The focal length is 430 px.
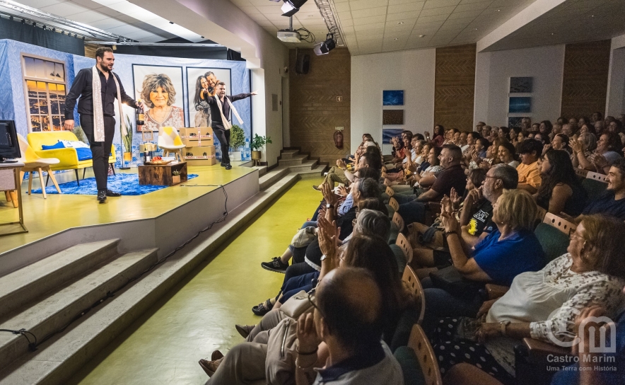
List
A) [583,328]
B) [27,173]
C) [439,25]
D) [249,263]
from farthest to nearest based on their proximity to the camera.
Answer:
[439,25]
[27,173]
[249,263]
[583,328]

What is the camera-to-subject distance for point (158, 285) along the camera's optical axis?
3773mm

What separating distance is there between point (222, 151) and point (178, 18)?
3016 mm

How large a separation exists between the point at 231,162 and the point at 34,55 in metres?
4.32

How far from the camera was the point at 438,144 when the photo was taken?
10.2 m

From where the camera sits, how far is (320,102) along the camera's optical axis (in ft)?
42.7

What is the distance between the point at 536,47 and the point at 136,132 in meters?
9.78

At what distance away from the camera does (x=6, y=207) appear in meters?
5.07

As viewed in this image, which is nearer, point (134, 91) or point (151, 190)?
point (151, 190)

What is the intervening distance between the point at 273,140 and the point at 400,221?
28.3 feet

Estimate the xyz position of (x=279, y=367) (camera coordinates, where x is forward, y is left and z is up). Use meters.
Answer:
(1.73, 0.13, -0.70)

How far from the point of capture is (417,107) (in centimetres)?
1222

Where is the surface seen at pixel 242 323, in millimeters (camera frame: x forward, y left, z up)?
(3354, 540, -1017)

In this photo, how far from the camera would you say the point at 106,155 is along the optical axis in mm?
5391

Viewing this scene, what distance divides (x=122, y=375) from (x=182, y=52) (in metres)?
10.6

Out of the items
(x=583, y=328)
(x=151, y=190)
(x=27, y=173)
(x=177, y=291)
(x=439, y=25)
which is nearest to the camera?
(x=583, y=328)

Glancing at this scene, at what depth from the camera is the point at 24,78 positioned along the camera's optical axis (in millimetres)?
7637

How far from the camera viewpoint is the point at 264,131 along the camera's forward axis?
1072 cm

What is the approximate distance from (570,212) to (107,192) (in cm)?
539

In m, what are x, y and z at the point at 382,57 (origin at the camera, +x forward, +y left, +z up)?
(12.32, -2.00, 3.84)

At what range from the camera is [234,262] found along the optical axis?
4824 millimetres

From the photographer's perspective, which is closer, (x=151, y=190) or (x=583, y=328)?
(x=583, y=328)

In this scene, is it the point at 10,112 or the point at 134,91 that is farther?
the point at 134,91
